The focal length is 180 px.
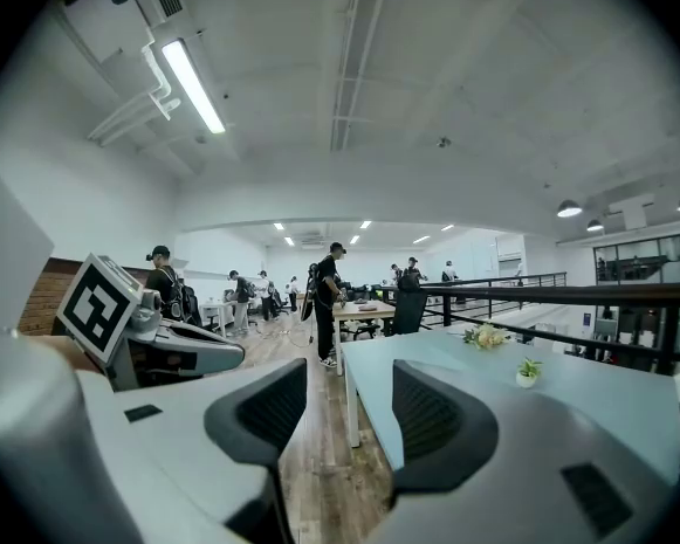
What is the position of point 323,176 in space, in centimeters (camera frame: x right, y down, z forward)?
(-28.2, -158.3, 271.0)

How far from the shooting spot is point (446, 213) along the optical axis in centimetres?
285.3

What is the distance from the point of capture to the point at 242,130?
82.77 inches

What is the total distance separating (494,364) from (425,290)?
3.187 feet

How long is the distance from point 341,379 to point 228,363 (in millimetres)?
2027

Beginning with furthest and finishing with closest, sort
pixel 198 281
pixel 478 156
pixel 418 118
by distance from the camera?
pixel 198 281 → pixel 478 156 → pixel 418 118

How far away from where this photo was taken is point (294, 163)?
2.69 m

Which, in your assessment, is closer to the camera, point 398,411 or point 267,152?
point 398,411

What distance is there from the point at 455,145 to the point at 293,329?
5.26 metres

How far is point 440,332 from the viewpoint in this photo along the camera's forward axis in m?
0.95

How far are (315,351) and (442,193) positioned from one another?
359.1cm

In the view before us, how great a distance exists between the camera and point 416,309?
4.831ft

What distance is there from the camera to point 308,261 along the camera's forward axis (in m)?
5.28

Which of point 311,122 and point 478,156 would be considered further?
point 478,156

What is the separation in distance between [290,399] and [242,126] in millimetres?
3301

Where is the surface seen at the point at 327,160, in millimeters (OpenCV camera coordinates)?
(-233, -1879, 2707)

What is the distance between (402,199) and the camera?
2787mm

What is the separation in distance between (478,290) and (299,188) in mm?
2766

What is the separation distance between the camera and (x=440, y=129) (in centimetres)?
216.8

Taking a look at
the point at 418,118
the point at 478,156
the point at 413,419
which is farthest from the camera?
the point at 478,156

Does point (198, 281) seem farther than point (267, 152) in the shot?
Yes

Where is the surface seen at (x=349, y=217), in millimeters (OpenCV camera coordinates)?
(144, -878, 2739)

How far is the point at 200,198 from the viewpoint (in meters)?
2.63
